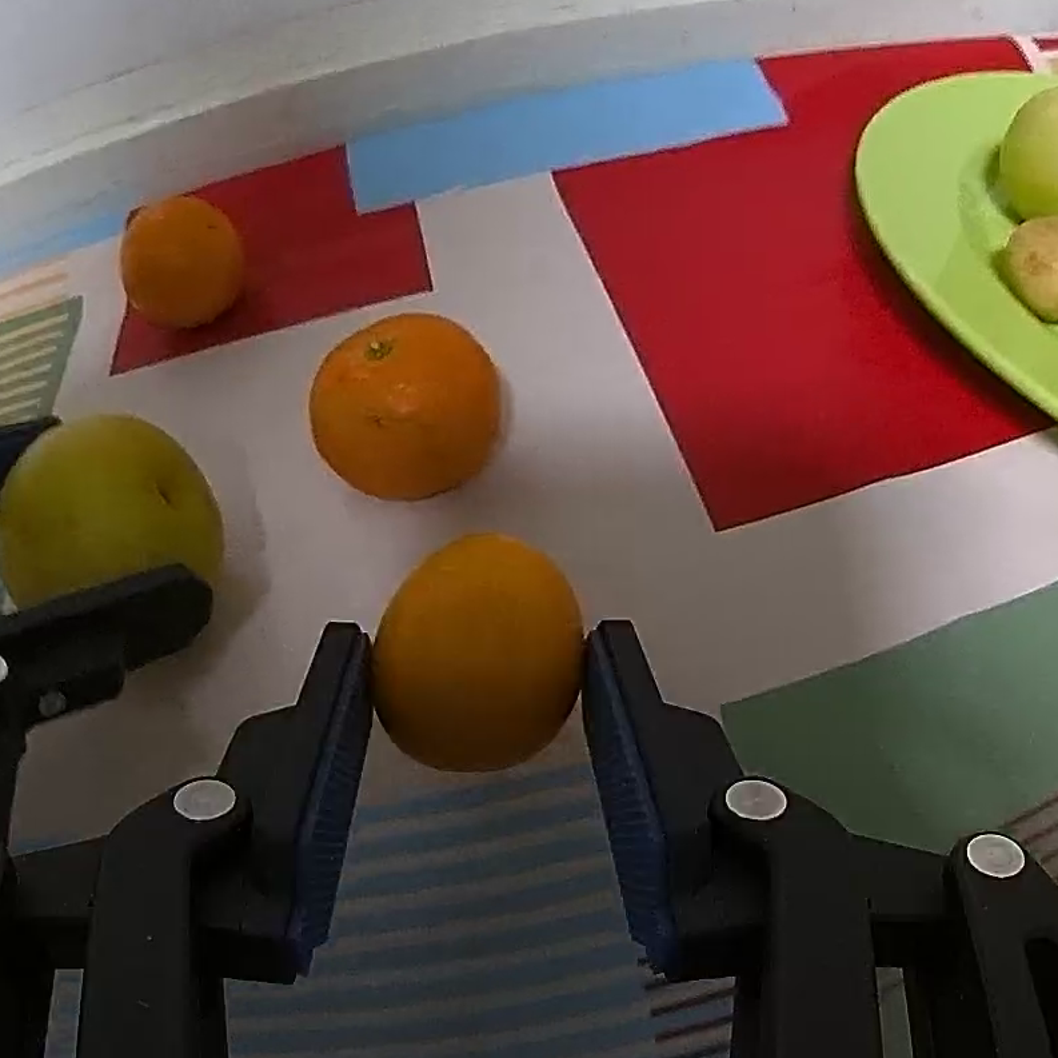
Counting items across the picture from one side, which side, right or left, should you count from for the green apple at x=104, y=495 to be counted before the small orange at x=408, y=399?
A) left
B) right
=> A
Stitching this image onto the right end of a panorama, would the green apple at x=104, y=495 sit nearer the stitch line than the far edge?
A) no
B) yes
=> B
